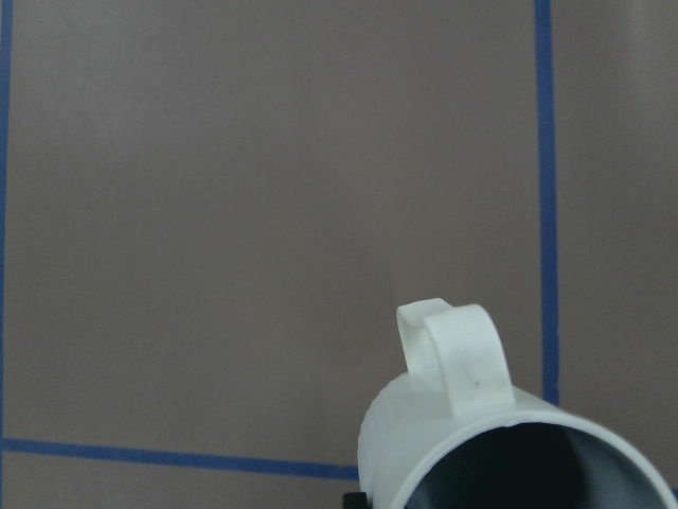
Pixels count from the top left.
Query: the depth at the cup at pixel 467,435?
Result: Roughly 14.3 centimeters
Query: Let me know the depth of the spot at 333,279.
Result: Roughly 32.2 centimeters
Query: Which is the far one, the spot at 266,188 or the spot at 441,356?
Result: The spot at 266,188
